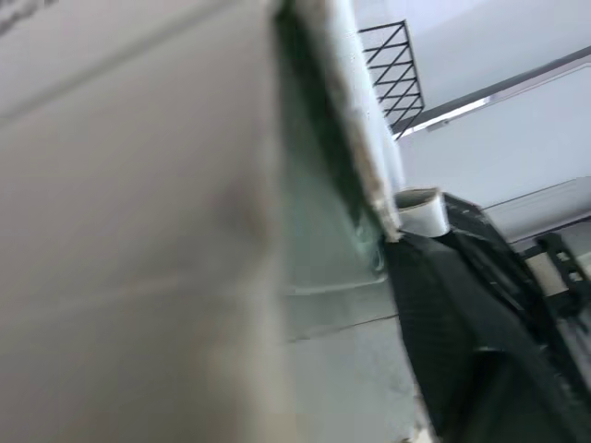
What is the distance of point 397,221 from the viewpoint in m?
0.087

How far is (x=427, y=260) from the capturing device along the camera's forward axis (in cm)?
7.3

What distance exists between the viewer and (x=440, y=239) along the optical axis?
0.102 meters

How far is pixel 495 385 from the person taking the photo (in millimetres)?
55

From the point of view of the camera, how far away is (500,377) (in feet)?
0.177

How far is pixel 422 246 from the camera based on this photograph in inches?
3.06

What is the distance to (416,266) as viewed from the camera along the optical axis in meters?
0.075

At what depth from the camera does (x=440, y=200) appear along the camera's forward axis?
90mm
